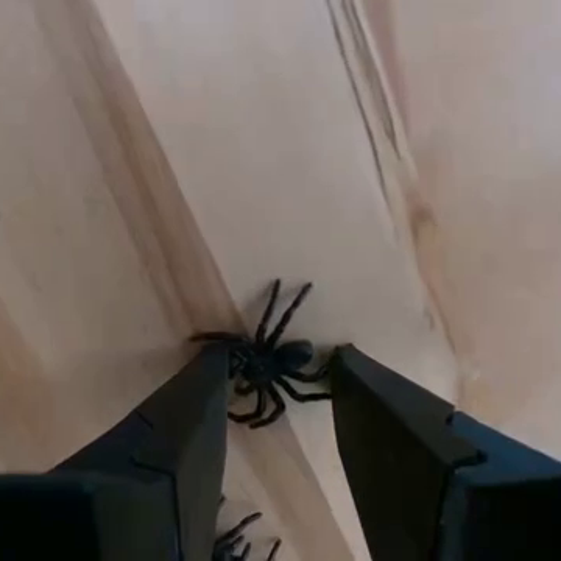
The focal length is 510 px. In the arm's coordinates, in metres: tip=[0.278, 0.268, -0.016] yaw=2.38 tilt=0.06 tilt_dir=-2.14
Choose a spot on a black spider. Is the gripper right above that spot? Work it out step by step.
Black spider: at (267, 363)
Where the gripper would land: (284, 367)
Gap right in the picture ≈ -0.003 m
Gap up in the picture ≈ 0.005 m
Picture right, in the arm's axes = (cos(yaw), sin(yaw)) = (cos(2.38), sin(2.38)) = (-0.724, 0.690)
Picture up, in the arm's axes = (-sin(yaw), cos(yaw)) = (-0.690, -0.724)
Move = gap right × picture right + gap up × picture up = -0.003 × (-0.724, 0.690) + 0.005 × (-0.690, -0.724) = (-0.001, -0.006) m
New position = tip + move = (0.278, 0.268) + (-0.001, -0.006) = (0.277, 0.262) m
Distance to move = √((-0.001)² + (-0.006)²) = 0.006 m
Lined up (within 0.02 m)? 0.006 < 0.02, so yes
